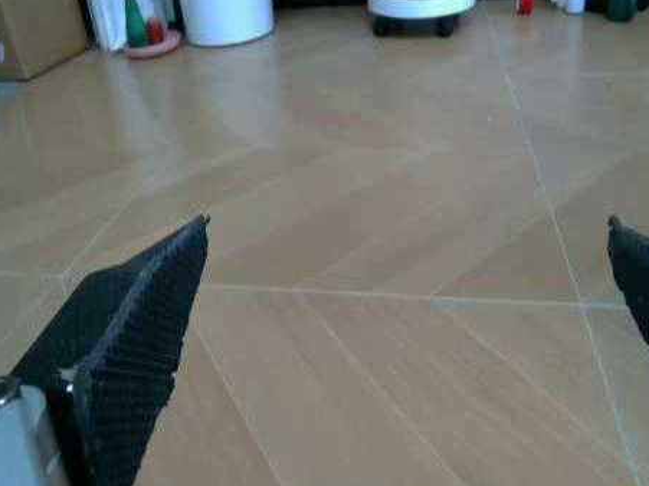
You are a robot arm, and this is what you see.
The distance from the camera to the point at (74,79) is 64 inches.
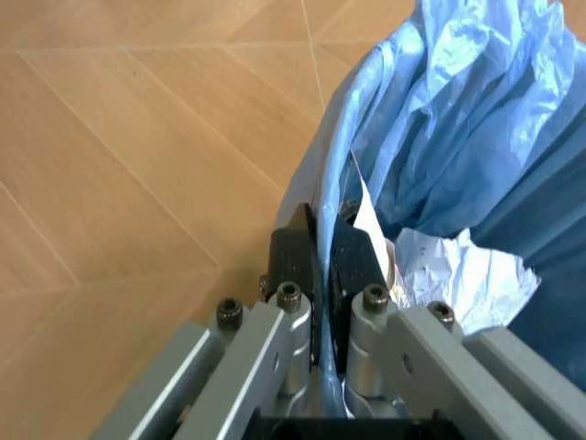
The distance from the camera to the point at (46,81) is 21 inches.
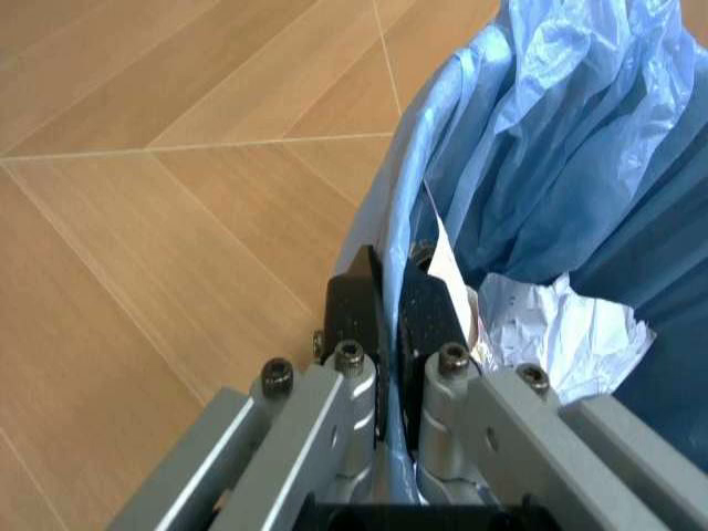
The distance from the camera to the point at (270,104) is 22 inches.
